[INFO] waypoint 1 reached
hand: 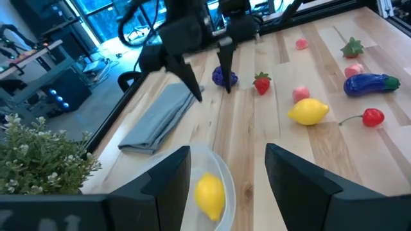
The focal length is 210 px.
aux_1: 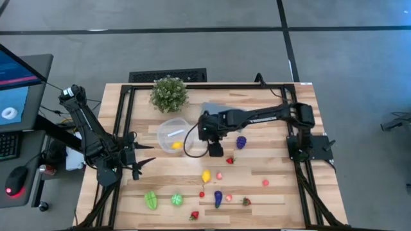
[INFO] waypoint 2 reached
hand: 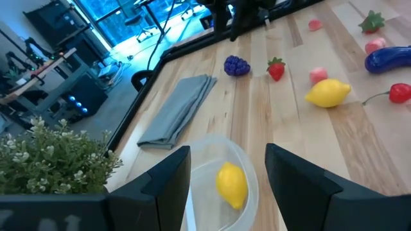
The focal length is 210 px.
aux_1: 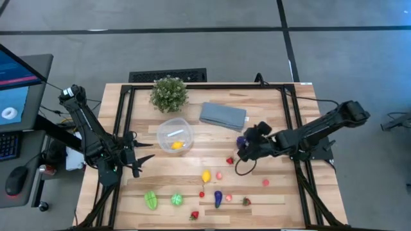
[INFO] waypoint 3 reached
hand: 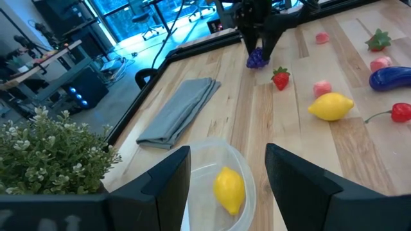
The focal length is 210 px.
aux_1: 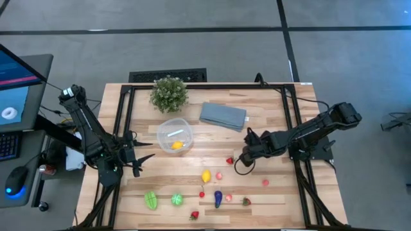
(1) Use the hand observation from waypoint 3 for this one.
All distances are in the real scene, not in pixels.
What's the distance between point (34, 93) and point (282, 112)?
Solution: Around 3.6 m.
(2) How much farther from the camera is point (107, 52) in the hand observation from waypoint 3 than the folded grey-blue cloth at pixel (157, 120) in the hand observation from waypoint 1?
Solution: 3.8 m.
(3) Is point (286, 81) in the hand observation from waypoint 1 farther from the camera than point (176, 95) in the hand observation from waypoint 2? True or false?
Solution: False.
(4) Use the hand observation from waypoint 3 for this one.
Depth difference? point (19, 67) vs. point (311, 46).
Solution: Around 2.3 m.
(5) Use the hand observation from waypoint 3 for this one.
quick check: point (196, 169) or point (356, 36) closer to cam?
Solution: Point (196, 169).
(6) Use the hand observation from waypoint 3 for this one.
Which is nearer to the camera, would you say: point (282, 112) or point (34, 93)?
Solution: Point (282, 112).
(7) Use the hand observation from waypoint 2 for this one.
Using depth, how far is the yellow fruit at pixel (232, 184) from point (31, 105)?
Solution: Around 3.6 m.
